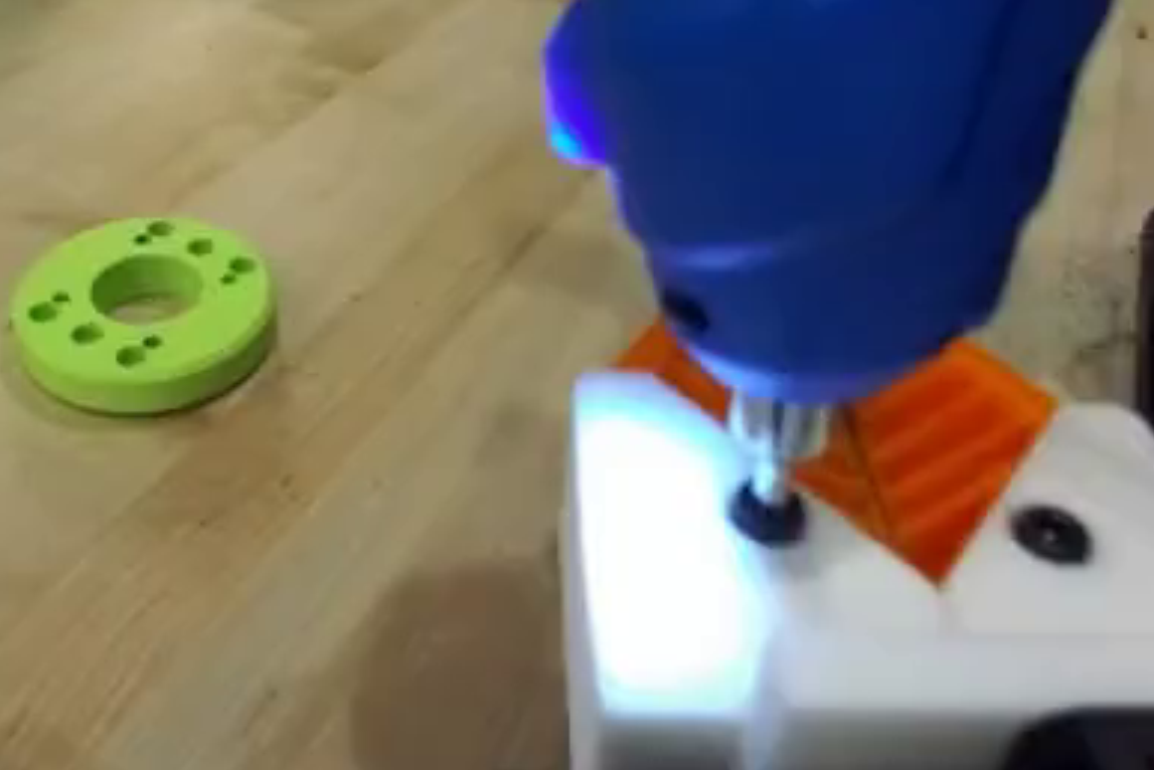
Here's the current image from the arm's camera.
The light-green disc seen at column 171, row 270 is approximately 0.09 metres in width.
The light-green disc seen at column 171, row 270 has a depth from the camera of 0.40 metres.
